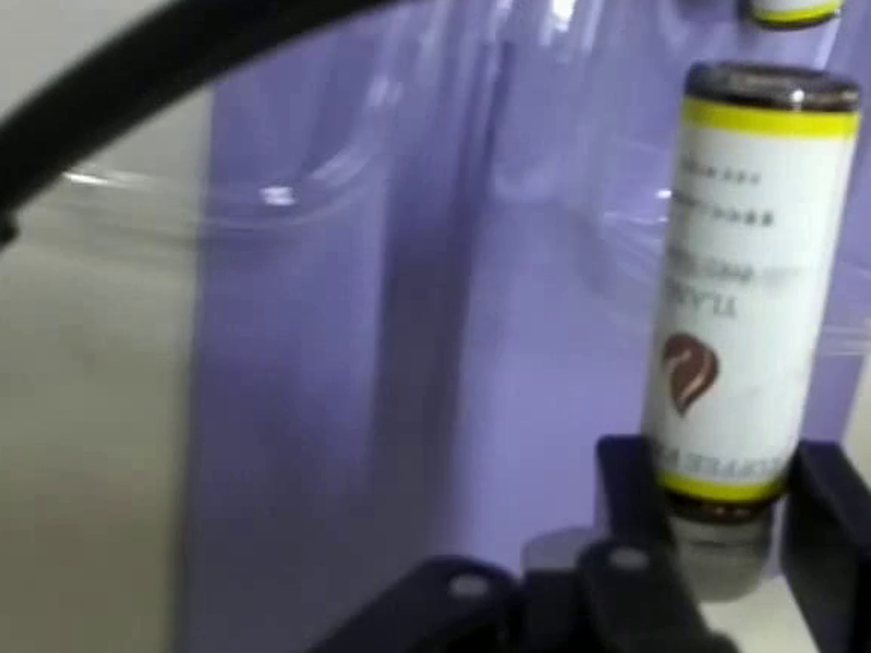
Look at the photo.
- the white-labelled bottle, width
(Unit: metres) Answer in a sentence.
- The real width of the white-labelled bottle is roughly 0.023 meters.
- Please, the length of the white-labelled bottle? (Unit: metres) Answer in a sentence.
- The object referred to as the white-labelled bottle is roughly 0.078 meters long.
- Depth of the white-labelled bottle from the viewer? (Unit: metres) Answer in a sentence.
- The range from the camera to the white-labelled bottle is 0.150 meters.
